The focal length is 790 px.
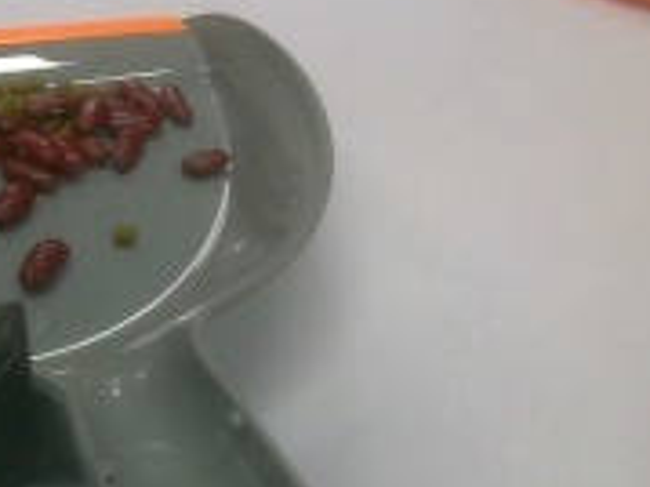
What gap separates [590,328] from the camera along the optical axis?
0.724 ft

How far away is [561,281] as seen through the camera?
23.2 centimetres

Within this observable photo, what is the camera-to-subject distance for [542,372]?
0.670ft

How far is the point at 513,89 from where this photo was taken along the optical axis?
0.308 meters

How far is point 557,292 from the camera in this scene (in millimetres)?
228

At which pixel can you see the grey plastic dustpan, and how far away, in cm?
(81, 296), 18.2 cm

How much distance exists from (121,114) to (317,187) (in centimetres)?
6.6

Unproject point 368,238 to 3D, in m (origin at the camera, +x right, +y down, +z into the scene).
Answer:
(0.012, -0.001, 0.225)

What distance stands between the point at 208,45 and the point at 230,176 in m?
0.053

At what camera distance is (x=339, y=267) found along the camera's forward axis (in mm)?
213

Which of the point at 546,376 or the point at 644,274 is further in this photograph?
the point at 644,274

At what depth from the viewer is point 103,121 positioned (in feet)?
0.733

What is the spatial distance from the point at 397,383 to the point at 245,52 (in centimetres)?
11.7

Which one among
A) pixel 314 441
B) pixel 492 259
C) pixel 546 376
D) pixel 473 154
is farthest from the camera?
pixel 473 154

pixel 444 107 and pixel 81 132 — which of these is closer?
pixel 81 132

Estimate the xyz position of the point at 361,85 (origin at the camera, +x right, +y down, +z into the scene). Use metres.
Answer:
(0.012, -0.055, 0.282)

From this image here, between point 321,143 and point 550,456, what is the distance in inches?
3.84

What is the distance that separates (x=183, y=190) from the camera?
8.54 inches
